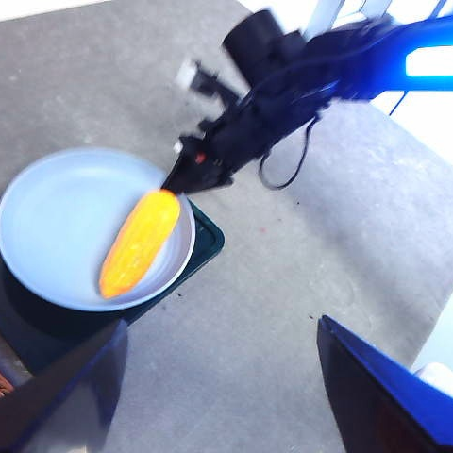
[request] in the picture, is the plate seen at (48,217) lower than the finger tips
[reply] No
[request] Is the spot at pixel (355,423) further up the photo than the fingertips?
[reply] No
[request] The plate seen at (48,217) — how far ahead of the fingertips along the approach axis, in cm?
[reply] 36.0 centimeters
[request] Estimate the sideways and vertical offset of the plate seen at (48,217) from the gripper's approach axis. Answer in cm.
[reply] Left by 20.2 centimeters, down by 9.1 centimeters
